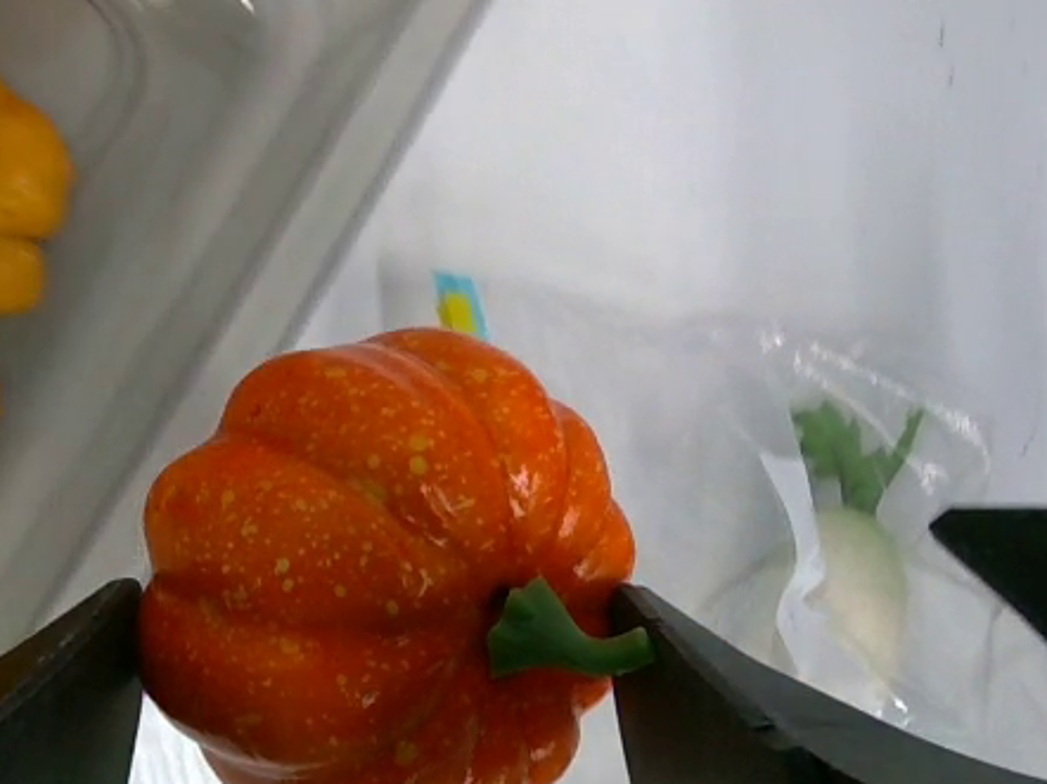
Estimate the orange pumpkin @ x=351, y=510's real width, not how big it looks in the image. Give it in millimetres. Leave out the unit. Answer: 73
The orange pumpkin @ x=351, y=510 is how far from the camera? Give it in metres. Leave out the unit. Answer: 0.124
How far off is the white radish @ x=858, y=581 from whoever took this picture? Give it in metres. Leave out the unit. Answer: 0.422
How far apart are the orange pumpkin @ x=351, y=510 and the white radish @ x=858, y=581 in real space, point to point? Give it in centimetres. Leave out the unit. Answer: 37.2
